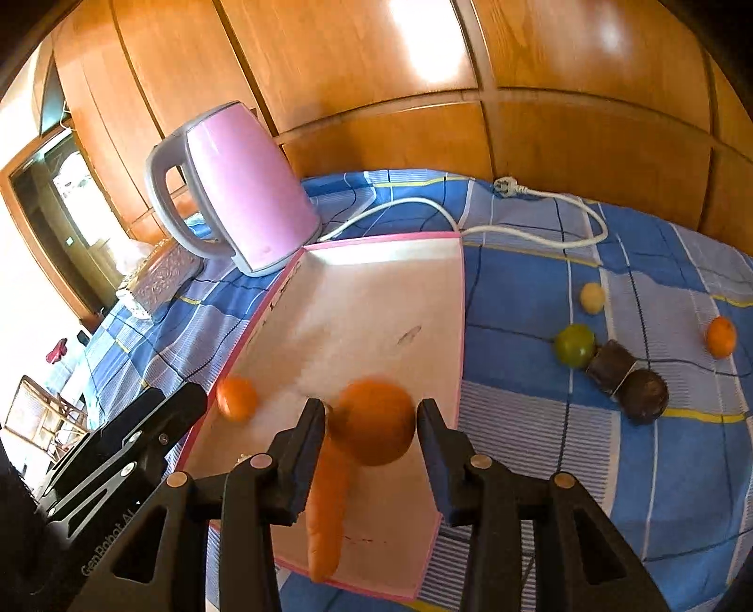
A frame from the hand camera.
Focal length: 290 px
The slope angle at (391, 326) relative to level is 2°.
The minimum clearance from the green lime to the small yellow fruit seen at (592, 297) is 1.6 in.
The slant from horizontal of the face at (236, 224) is 86°.
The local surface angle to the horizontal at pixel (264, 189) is 84°.
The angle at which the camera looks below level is 42°.
